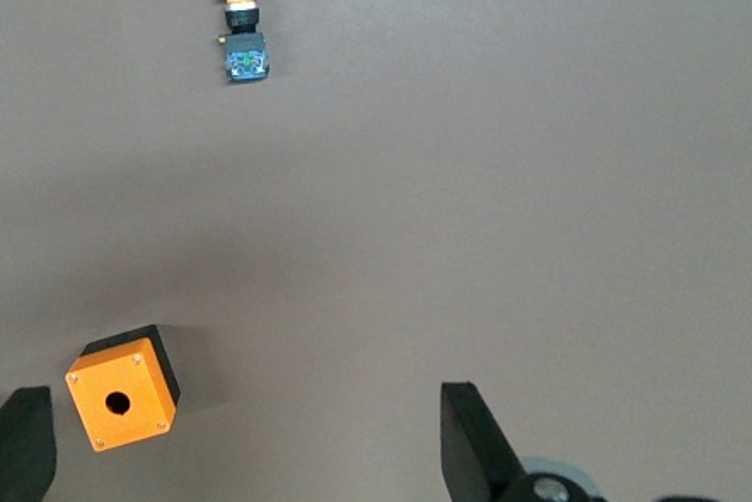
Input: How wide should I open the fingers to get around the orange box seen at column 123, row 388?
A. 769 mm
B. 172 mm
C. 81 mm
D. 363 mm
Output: C
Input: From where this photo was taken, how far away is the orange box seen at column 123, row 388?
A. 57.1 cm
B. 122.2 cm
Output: A
